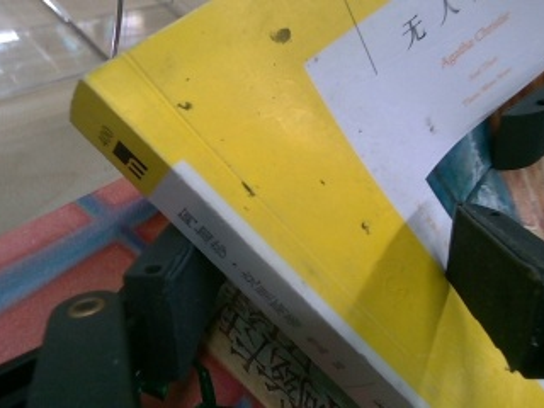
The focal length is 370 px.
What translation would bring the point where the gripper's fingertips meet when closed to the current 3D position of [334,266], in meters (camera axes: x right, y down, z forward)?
(-0.005, 0.006, -0.032)

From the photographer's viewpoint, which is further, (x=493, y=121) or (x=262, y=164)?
(x=493, y=121)

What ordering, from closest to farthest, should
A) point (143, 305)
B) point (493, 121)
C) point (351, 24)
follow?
1. point (143, 305)
2. point (351, 24)
3. point (493, 121)

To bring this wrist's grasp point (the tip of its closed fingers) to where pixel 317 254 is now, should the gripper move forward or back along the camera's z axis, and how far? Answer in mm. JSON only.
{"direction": "back", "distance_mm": 34}

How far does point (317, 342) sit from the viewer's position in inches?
3.04

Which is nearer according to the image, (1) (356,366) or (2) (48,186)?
(1) (356,366)

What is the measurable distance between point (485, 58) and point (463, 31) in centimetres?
1.1

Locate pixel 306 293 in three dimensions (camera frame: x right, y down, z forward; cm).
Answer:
(0.7, 1.8, 7.3)

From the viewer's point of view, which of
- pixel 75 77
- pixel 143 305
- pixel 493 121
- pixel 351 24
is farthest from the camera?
pixel 75 77

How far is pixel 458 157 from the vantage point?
0.354 ft

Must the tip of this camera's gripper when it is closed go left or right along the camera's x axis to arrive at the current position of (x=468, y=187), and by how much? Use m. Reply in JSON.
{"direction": "right", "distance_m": 0.046}

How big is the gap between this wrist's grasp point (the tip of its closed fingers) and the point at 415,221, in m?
0.03

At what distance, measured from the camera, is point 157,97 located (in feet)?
0.23

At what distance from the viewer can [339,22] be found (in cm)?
8.6

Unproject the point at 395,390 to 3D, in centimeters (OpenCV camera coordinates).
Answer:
(2.6, 4.0, 7.6)

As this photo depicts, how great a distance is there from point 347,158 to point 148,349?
0.06m

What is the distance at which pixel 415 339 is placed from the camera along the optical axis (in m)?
0.09

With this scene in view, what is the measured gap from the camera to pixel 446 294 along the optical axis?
0.10 metres

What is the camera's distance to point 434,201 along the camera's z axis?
0.332 ft

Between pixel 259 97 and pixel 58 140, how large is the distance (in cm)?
14.8

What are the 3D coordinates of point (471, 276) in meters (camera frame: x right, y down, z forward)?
(0.046, 0.016, 0.080)

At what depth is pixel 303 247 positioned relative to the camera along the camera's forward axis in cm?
7.7

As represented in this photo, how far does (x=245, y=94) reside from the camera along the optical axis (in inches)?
3.11

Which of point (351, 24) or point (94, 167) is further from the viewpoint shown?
point (94, 167)

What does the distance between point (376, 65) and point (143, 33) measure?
22.0 centimetres

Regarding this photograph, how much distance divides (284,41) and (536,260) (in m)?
0.07

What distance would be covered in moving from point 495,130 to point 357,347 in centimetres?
8.5
